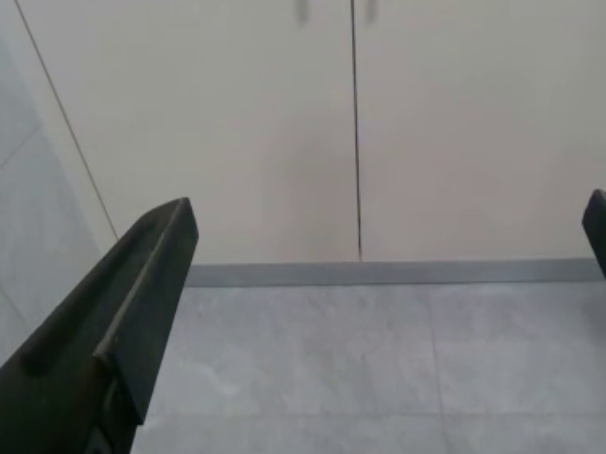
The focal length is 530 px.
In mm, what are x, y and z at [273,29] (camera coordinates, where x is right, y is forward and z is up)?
(-34, 651, 240)

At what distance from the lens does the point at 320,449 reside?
2.546 ft

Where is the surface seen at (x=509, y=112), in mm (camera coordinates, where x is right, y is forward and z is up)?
(284, 699, 157)

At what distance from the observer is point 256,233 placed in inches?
34.49

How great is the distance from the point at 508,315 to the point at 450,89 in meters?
0.455

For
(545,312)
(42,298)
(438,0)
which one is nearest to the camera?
(438,0)

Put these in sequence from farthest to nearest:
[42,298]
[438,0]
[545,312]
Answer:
[545,312], [42,298], [438,0]

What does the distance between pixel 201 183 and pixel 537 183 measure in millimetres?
510

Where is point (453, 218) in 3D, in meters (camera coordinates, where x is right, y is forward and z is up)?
(0.243, 0.833, 0.013)

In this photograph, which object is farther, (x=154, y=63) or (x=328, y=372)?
(x=328, y=372)

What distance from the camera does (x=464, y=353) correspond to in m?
0.876

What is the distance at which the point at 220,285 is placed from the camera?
1038mm

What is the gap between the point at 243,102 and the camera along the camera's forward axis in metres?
0.721

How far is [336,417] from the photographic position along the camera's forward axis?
0.813 meters

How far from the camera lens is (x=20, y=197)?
0.710 metres

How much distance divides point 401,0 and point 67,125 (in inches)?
18.82

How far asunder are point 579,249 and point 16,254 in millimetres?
850

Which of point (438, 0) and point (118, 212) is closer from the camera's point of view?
point (438, 0)

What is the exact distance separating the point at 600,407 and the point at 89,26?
896 mm

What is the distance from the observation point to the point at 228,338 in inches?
37.32

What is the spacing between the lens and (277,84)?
2.295 ft

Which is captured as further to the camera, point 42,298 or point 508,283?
point 508,283

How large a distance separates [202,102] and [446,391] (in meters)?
0.574
